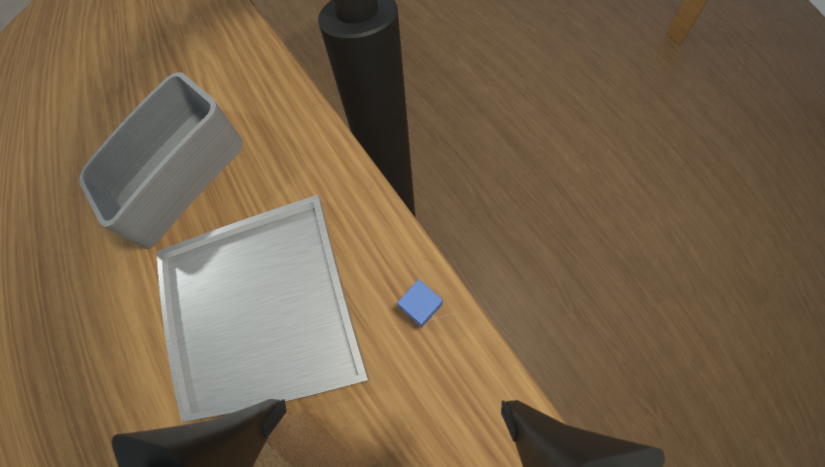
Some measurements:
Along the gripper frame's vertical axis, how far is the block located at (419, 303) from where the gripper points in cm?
0.5 cm up.
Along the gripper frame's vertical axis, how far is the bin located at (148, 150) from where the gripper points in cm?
14.0 cm up.
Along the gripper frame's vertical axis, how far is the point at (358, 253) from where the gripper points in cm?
3.7 cm up.
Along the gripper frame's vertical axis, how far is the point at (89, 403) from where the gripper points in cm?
11.2 cm down.
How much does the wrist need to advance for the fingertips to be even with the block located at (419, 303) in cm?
~15.6 cm.
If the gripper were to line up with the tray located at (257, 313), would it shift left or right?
Left.
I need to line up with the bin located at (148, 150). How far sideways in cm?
27.6 cm left.
